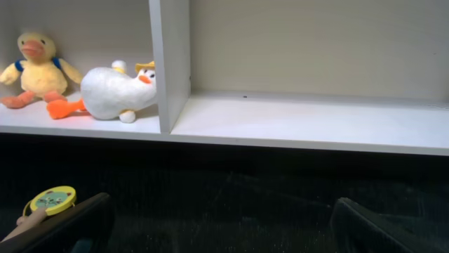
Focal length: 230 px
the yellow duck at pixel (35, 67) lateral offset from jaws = 319mm left
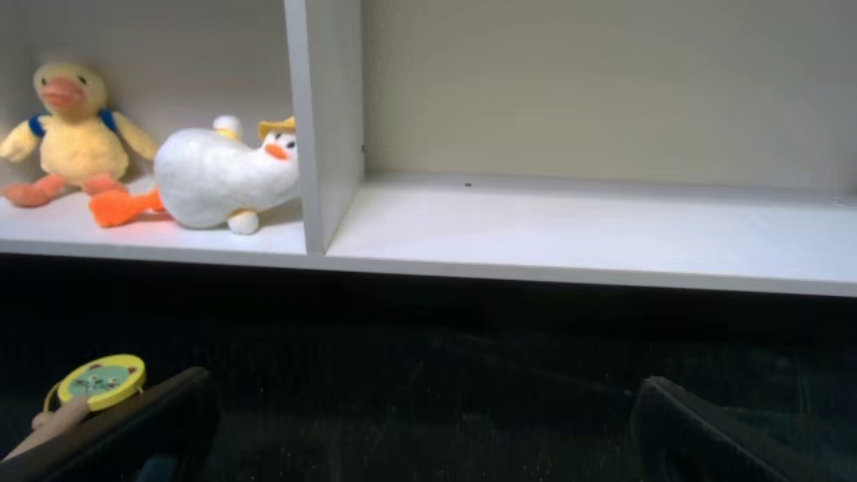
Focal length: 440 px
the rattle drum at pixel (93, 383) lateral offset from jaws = 231mm left
